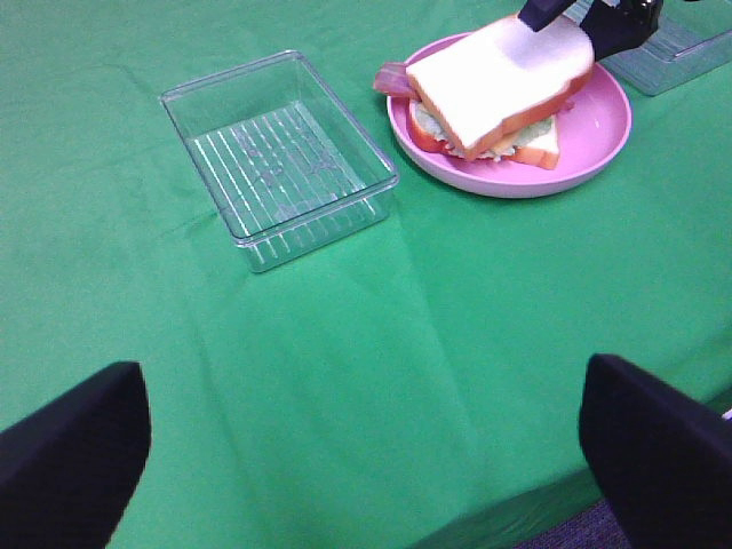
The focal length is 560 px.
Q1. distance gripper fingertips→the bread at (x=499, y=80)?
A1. 40.0 cm in a straight line.

